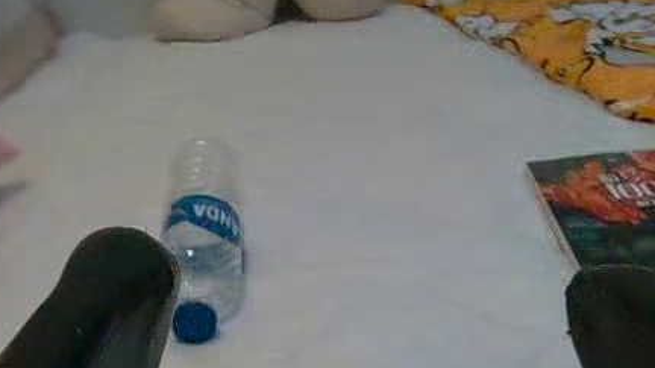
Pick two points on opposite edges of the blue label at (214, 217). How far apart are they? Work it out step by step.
True size ~ 5.1 cm
Opposite edges: (172, 209), (239, 223)
Size in pixels = sqrt((239 - 172)**2 + (223 - 209)**2) = 68 px
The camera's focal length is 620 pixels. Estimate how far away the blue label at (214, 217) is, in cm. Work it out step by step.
Distance from the camera = focal length * true size / size in pixels = 620 * 5.1 / 68 = 46.5 cm
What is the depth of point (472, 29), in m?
1.07
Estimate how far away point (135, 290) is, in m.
0.09
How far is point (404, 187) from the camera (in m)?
0.58
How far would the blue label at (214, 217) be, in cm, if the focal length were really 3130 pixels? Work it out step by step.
Distance from the camera = focal length * true size / size in pixels = 3130 * 5.1 / 68 = 234.7 cm
